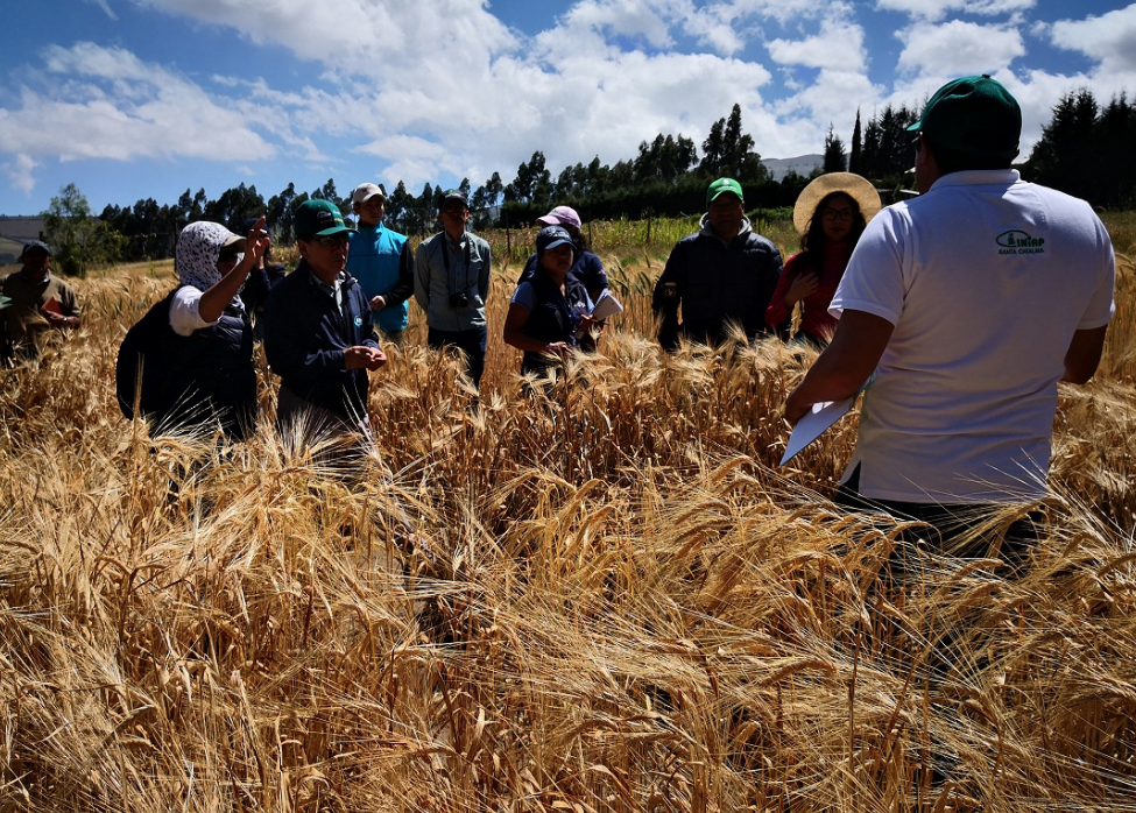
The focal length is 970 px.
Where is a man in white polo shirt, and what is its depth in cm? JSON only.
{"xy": [964, 324], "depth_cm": 199.1}
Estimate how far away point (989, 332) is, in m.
1.982
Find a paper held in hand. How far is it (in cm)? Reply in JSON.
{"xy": [815, 425], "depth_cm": 209.4}
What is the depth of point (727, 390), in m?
3.625
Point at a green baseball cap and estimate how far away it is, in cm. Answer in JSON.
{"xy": [973, 118], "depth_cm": 202.0}
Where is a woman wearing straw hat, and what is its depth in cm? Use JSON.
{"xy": [821, 251], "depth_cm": 401.8}
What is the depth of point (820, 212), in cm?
399.5
